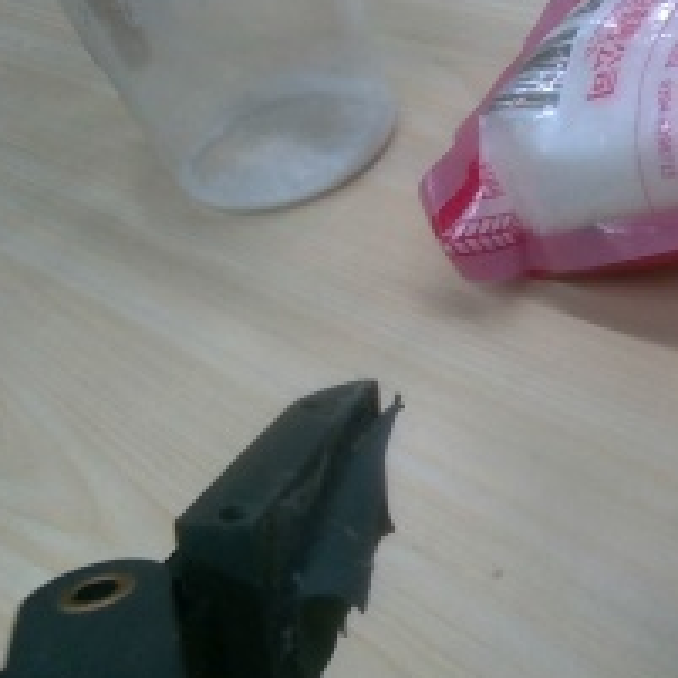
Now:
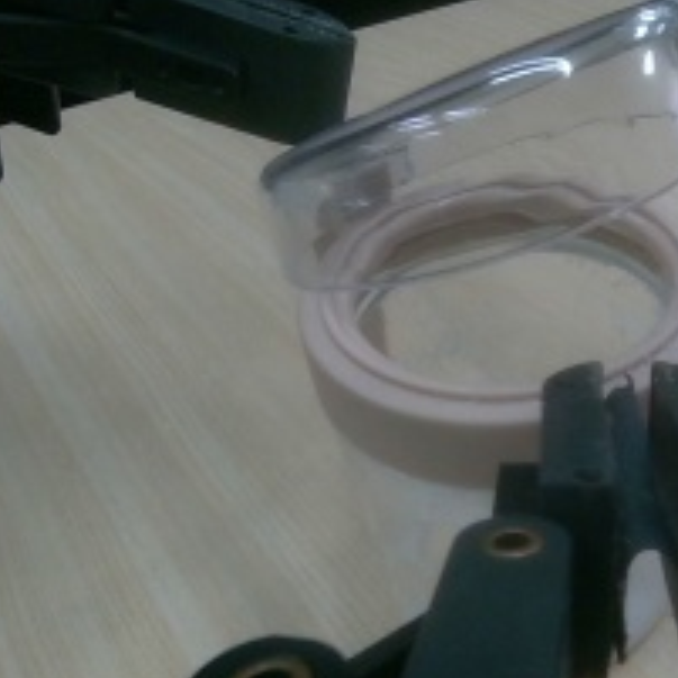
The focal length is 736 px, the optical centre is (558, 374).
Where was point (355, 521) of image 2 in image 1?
[148, 167]
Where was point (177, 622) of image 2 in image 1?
[19, 252]
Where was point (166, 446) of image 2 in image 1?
out of view
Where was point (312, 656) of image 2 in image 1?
on the gripper
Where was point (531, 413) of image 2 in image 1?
out of view
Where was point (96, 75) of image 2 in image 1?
moved
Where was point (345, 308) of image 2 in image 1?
out of view
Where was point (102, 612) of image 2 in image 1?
out of view
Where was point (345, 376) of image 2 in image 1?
out of view
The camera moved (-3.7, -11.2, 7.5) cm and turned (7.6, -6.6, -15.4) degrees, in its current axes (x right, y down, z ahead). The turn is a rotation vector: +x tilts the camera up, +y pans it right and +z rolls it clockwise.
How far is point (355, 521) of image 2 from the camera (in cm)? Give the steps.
In image 1: (148, 167)
Lens distortion: small
With the camera's turn undone = (148, 167) rotated by (-7.6, 6.6, 15.4) degrees = (314, 194)
Disparity in y = 194 − 521 = -327 px
Pixels from centre = 194 − 374 = -180 px
Depth = (focal length × move down − pixels from centre × move ahead) ÷ disparity = (736 × (-11.2) − (-180) × 7.5) ÷ (-327) = (-8243.2 − (-1350)) ÷ (-327) = -6893.2 ÷ (-327) = 21.1 cm
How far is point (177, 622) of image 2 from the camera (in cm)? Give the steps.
In image 1: (19, 252)
Lens distortion: too large to triangulate
Depth ≈ 18.7 cm
